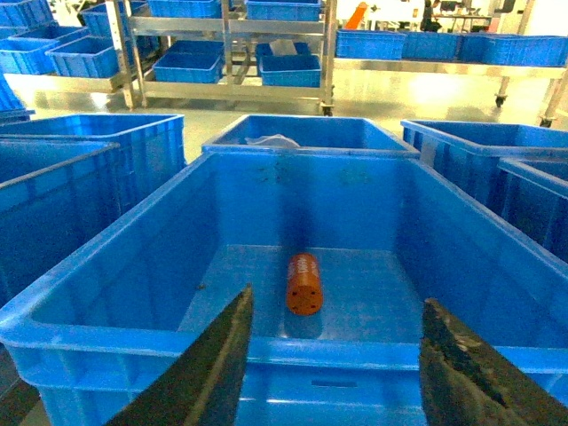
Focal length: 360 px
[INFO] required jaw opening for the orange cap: 4 cm
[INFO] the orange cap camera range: 42 cm
